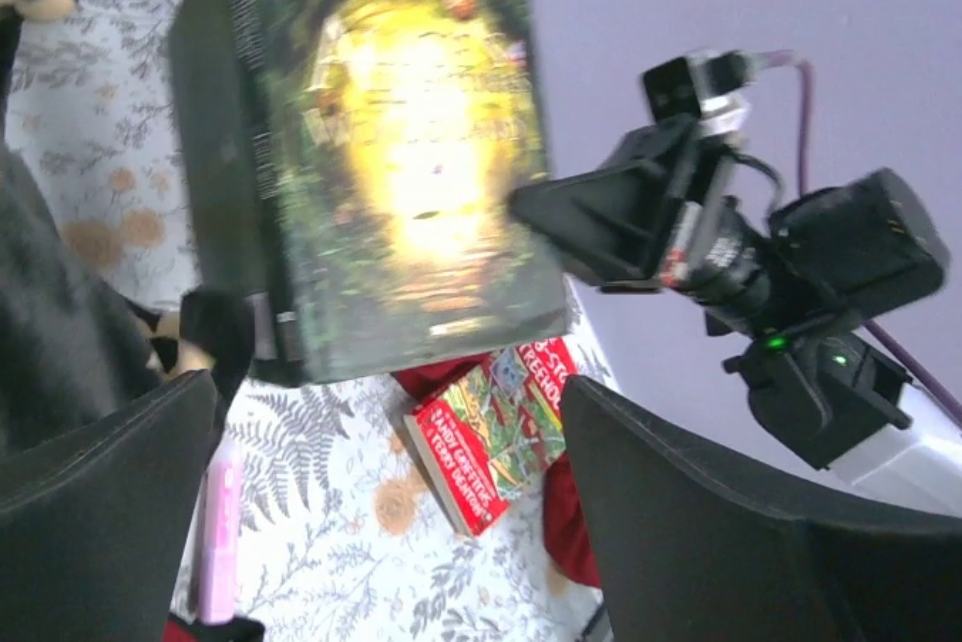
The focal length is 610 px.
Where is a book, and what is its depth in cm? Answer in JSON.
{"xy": [352, 64], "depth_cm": 27.6}
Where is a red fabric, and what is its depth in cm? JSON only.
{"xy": [565, 531], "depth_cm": 63.1}
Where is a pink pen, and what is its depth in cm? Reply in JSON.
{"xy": [221, 510], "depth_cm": 41.4}
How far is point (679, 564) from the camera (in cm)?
8.8
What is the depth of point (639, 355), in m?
0.809
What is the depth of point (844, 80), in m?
0.566
